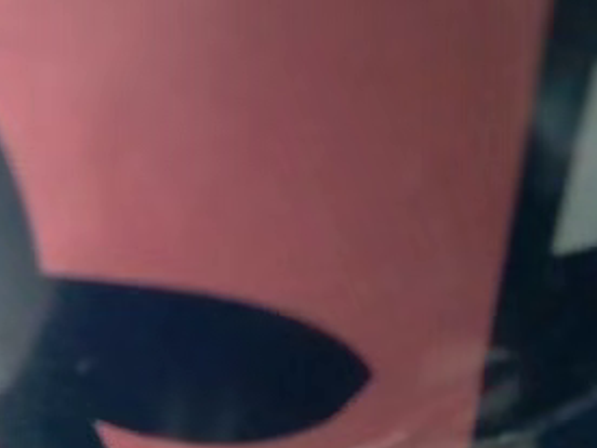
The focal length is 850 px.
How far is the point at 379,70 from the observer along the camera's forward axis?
0.038m

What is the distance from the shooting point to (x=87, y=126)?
40 mm

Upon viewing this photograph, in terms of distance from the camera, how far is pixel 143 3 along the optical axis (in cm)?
3.7

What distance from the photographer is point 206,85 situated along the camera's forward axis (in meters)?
0.038

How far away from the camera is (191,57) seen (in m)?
0.038

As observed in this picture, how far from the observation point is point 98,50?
0.126 ft

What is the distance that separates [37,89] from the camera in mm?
40
